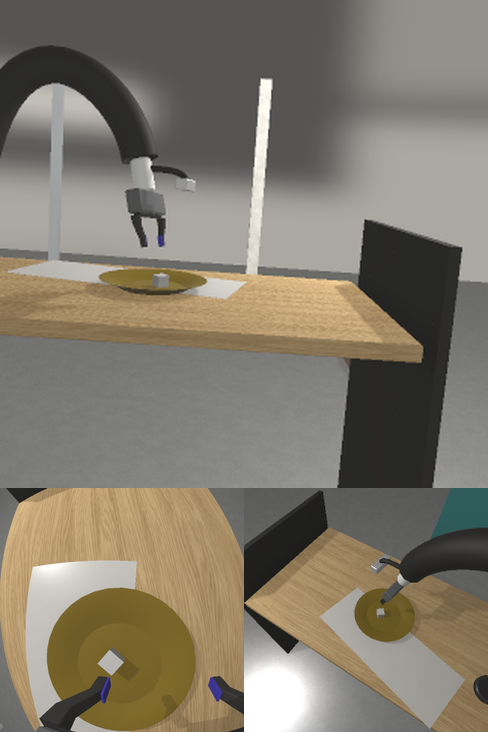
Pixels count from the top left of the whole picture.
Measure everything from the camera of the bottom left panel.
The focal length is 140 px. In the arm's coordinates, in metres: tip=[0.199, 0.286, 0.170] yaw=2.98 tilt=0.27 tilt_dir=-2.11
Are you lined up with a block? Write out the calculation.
Block: at (112, 661)
Spot straight below the gripper: (149, 659)
Error right in the picture ≈ -0.054 m
Error up in the picture ≈ 0.002 m
Picture right, in the arm's axes = (cos(yaw), sin(yaw)) = (cos(2.98), sin(2.98)) = (-0.987, 0.161)
Picture up, in the arm's axes = (-sin(yaw), cos(yaw)) = (-0.161, -0.987)
Move = error right × picture right + error up × picture up = -0.054 × (-0.987, 0.161) + 0.002 × (-0.161, -0.987) = (0.053, -0.011) m
Target = tip + move = (0.199, 0.286) + (0.053, -0.011) = (0.252, 0.275) m
Distance to move = √(0.053² + (-0.011)²) = 0.054 m
Lined up (within 0.02 m)? 0.054 ≥ 0.02, so no
